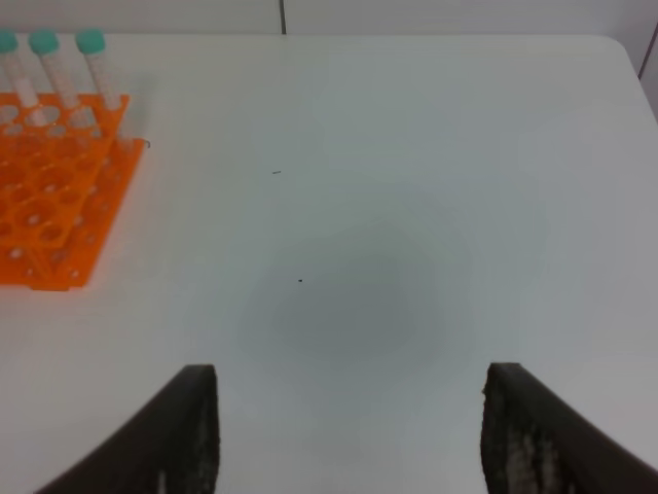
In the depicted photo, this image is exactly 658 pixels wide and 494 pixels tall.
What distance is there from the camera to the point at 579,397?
10.6cm

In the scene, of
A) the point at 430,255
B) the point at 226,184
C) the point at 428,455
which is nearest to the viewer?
the point at 428,455

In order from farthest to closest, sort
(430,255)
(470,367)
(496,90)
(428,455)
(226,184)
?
(496,90), (226,184), (430,255), (470,367), (428,455)

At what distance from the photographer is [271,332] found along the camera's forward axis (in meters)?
0.43

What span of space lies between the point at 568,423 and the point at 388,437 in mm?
288

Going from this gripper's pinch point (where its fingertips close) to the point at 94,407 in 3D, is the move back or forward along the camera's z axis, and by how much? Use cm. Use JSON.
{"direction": "back", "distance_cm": 2.2}

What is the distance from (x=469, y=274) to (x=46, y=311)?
0.30 metres

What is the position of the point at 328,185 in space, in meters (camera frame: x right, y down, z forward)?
(-0.002, -0.052, 0.527)

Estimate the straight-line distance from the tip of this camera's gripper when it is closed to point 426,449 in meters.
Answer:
0.28

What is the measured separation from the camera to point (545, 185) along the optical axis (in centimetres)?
52.5

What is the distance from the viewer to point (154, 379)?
40.8 cm

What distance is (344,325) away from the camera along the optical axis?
436mm

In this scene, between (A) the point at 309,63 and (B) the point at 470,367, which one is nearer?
(B) the point at 470,367

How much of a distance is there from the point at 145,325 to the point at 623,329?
12.96 inches

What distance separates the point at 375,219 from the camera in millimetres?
501

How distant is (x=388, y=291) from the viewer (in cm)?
45.5

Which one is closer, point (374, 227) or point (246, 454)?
point (246, 454)

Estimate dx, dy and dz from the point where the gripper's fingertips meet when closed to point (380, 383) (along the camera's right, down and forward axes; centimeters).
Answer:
(3.0, 5.8, 28.6)

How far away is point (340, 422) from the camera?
39.0cm

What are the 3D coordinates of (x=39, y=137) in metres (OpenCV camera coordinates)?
(-0.227, -0.086, 0.492)

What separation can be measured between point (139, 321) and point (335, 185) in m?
0.19

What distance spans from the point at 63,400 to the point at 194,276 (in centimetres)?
12.1

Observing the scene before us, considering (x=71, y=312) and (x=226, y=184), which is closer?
(x=71, y=312)

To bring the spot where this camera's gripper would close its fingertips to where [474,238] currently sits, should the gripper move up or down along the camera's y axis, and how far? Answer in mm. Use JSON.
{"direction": "up", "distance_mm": 37}

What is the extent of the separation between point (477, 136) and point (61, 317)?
0.38 m

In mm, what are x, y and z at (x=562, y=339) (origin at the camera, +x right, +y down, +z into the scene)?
(157, 62, 428)

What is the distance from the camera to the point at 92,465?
0.304 feet
